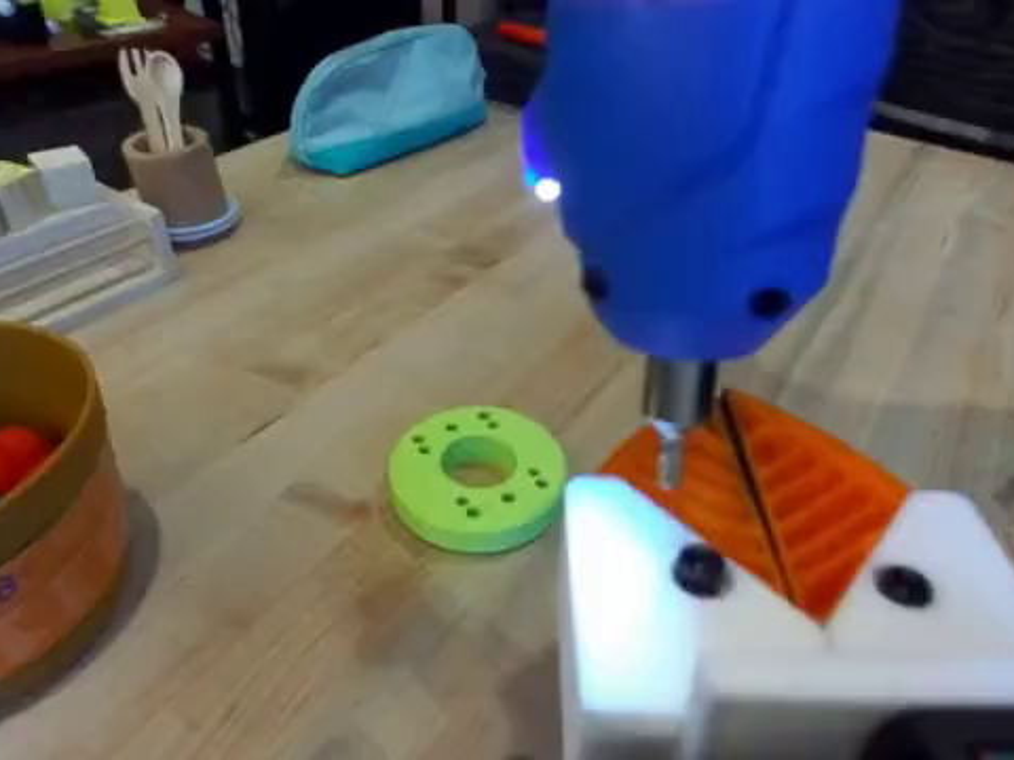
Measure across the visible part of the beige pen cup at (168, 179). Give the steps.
Actual size ~ 5.5 cm
Opposite edges: (138, 189), (214, 165)
Size in the image = sqrt((214 - 138)**2 + (189 - 165)**2) = 80 px
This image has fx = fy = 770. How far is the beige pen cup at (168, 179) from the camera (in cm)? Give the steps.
Distance from the camera = focal length * actual size / size in the image = 770 * 5.5 / 80 = 52.9 cm
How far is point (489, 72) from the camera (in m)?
0.838
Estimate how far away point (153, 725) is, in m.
0.288
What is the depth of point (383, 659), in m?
0.315
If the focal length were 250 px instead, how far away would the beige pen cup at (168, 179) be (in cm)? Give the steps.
Distance from the camera = focal length * actual size / size in the image = 250 * 5.5 / 80 = 17.2 cm
